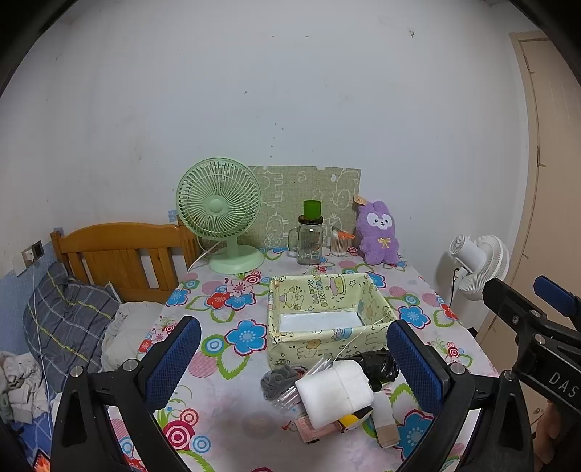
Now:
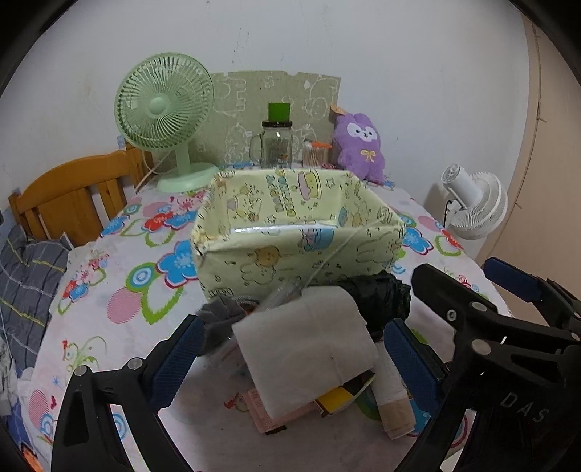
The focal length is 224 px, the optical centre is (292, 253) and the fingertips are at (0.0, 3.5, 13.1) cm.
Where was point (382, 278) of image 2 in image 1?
[381, 353]
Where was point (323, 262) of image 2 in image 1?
[345, 345]
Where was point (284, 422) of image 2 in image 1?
[318, 436]
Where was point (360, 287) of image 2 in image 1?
[366, 360]
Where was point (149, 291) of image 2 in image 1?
[222, 356]
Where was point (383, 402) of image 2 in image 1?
[379, 425]
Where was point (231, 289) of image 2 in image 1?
[289, 360]
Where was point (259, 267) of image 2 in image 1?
[308, 348]
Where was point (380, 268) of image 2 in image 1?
[381, 346]
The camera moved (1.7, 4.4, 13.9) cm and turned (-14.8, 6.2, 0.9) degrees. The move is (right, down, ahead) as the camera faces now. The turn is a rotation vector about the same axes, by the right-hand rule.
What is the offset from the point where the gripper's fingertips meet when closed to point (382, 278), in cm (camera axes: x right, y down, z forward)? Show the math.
Match in image 1: (381, 353)
Lens distortion: too large to triangulate
Depth ≈ 19.4 cm
Right of the camera ≈ 8.2 cm
Down from the camera ≈ 2.3 cm
Offset = (right, down, depth) - fingertips = (8.2, 2.3, 19.4) - (0.0, 3.5, 13.1) = (8.2, -1.2, 6.3) cm
If I closed now, would that point be between the fingertips? no
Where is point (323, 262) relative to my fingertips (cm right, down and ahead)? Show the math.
Match in image 1: (345, 345)
Lens distortion: too large to triangulate
Depth ≈ 20.2 cm
Right of the camera = (x - centre x) · depth / focal length = (323 - 292) · 20.2 / 224 = 2.8 cm
Down from the camera = (y - centre y) · depth / focal length = (262 - 253) · 20.2 / 224 = 0.8 cm
Offset = (right, down, depth) - fingertips = (2.8, 0.8, 20.2) - (0.0, 3.5, 13.1) = (2.8, -2.7, 7.1) cm
If I closed now, would that point be between the fingertips? no
